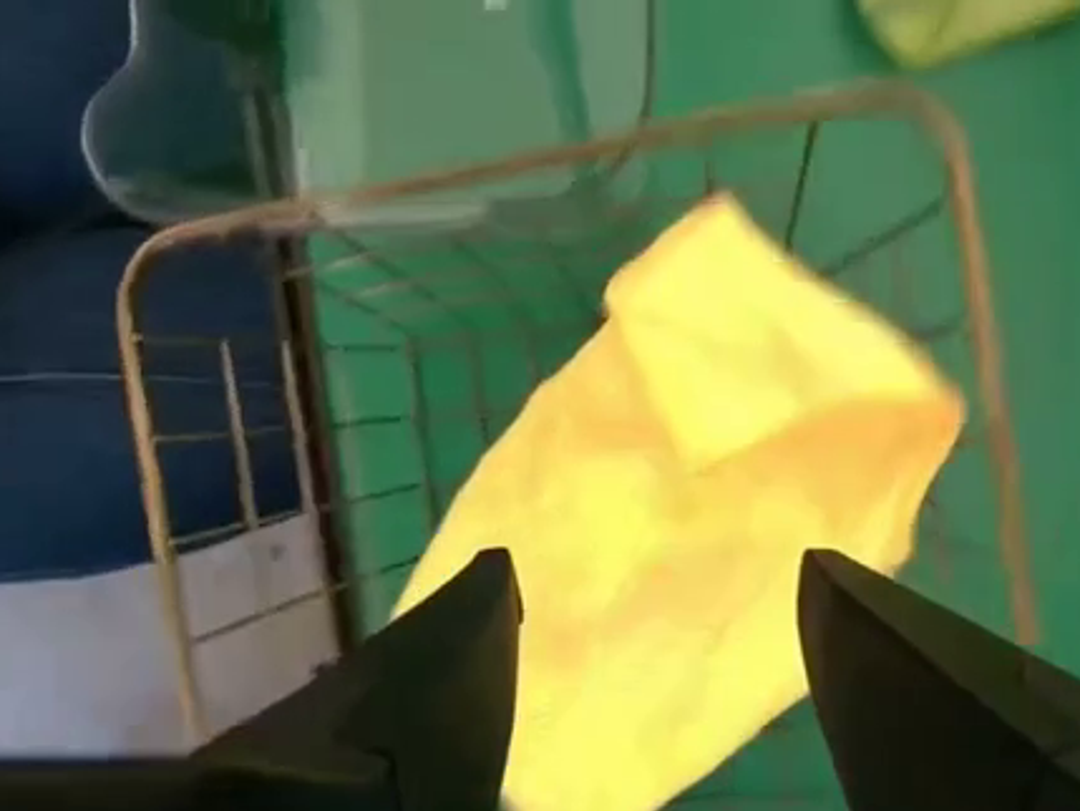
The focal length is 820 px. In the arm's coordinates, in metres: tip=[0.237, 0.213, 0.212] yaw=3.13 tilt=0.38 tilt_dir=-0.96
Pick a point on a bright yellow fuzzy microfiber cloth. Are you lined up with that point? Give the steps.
Bright yellow fuzzy microfiber cloth: at (733, 439)
Where the gripper would land: (728, 495)
Offset right in the image ≈ 0.003 m
Offset up in the image ≈ 0.017 m
Image right, in the arm's axes = (cos(yaw), sin(yaw)) = (cos(3.13), sin(3.13)) = (-1.000, 0.012)
Image up, in the arm's axes = (-sin(yaw), cos(yaw)) = (-0.012, -1.000)
Move = offset right × image right + offset up × image up = 0.003 × (-1.000, 0.012) + 0.017 × (-0.012, -1.000) = (-0.003, -0.017) m
Goal = tip + move = (0.237, 0.213) + (-0.003, -0.017) = (0.234, 0.196) m
Distance to move = √((-0.003)² + (-0.017)²) = 0.017 m
Lined up (within 0.02 m)? 0.017 < 0.02, so yes
